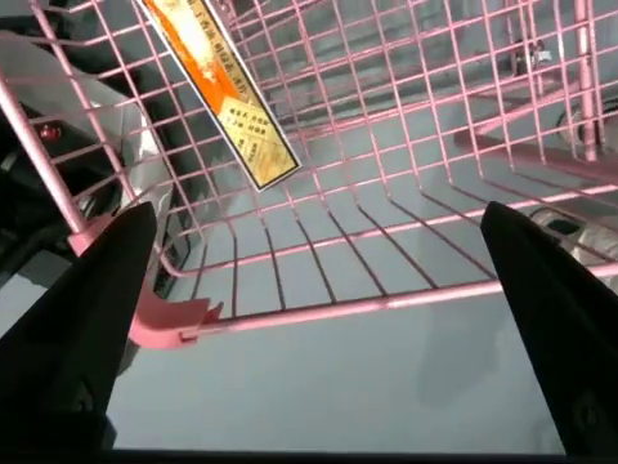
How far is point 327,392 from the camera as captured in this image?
117.6 centimetres

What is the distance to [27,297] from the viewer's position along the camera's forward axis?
99.6 centimetres

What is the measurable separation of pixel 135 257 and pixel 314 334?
1.014 meters

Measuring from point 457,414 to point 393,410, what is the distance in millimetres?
183

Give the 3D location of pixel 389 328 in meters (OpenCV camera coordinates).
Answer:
(0.199, 0.244, 1.088)

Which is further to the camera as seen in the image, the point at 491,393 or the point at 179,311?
the point at 491,393

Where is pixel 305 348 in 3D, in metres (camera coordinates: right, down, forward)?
(-0.013, 0.306, 1.113)

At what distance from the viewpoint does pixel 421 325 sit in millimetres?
1090

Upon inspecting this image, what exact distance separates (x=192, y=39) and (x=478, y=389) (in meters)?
1.203

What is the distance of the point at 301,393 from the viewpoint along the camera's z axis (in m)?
1.177

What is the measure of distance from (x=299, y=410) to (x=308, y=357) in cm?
19.5

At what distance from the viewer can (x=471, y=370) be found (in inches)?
45.51

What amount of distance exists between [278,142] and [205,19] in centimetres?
8.6

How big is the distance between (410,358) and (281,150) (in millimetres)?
981

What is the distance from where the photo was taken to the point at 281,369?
1.137 m

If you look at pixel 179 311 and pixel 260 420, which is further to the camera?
pixel 260 420

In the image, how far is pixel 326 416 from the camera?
122.0 cm

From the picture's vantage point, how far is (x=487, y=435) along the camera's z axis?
1265 mm

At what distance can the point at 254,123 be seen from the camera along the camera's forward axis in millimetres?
268

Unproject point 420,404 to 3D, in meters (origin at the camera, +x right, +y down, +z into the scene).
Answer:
(0.305, 0.480, 1.201)

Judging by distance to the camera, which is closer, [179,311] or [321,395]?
[179,311]
